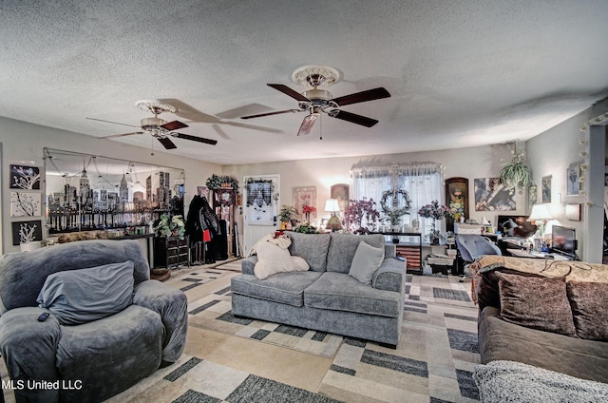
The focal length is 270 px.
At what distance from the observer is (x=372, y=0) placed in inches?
57.1

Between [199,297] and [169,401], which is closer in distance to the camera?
[169,401]

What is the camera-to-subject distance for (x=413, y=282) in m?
4.49

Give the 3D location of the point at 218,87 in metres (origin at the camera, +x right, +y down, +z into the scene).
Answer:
(-0.80, -1.07, 2.52)

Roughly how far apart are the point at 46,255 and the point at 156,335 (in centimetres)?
114

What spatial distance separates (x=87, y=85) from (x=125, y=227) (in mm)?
3114

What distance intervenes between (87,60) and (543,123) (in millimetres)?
5226

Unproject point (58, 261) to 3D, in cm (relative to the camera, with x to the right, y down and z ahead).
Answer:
(-204, 50, 221)

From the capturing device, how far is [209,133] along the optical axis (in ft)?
13.3

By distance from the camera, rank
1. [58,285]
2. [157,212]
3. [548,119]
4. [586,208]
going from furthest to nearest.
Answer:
[157,212], [548,119], [586,208], [58,285]

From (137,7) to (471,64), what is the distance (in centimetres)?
234

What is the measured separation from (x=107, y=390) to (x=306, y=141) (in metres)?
3.91

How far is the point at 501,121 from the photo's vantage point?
3566mm

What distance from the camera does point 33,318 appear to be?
69.4 inches

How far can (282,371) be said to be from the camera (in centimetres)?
216

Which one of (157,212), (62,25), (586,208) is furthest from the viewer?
(157,212)

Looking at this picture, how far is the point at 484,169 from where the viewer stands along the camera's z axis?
508 centimetres

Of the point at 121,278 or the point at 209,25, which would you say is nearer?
the point at 209,25

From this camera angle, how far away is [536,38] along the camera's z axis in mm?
1783

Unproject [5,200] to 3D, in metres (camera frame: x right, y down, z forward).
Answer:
(-3.72, -0.02, 3.32)

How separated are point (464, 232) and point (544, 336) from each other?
3.40 m

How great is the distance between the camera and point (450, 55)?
6.52 ft
